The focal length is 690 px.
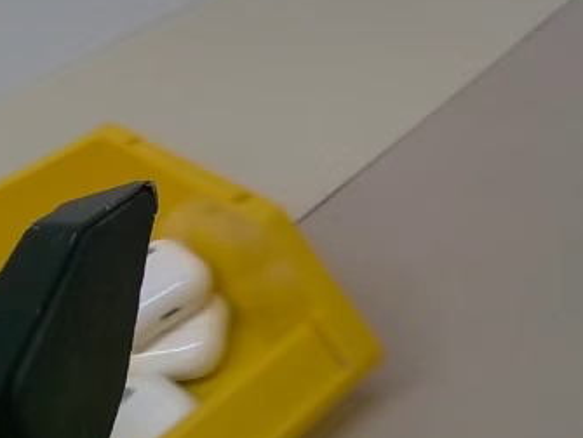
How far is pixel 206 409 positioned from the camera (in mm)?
208

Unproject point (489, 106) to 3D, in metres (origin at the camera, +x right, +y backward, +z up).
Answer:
(0.118, -0.402, 0.067)

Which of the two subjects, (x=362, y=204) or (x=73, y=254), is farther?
(x=362, y=204)

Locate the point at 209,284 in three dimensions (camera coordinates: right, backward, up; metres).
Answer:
(-0.031, -0.269, -0.025)

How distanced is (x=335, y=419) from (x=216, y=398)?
0.174 ft

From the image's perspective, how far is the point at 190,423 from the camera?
8.04 inches

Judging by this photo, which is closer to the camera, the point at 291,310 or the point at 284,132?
the point at 291,310

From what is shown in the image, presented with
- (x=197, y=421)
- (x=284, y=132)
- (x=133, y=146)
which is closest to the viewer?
(x=197, y=421)

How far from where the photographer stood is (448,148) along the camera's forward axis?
37.4 cm

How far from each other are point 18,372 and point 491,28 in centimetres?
49.1

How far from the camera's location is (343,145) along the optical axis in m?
0.402

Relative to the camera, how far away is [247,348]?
0.268m

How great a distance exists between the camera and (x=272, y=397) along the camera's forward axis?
21.8 cm

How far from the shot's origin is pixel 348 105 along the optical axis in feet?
1.454

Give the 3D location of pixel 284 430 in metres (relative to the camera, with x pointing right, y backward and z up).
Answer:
(-0.002, -0.217, -0.065)

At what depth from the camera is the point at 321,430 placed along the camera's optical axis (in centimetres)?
24.2

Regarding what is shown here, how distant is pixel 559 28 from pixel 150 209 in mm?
447

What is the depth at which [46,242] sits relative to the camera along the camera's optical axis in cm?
7.7

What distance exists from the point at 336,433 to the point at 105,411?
17.1 centimetres

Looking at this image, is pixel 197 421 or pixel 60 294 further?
pixel 197 421

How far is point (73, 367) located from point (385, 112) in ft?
1.212

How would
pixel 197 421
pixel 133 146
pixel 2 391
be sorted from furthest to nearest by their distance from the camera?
pixel 133 146, pixel 197 421, pixel 2 391
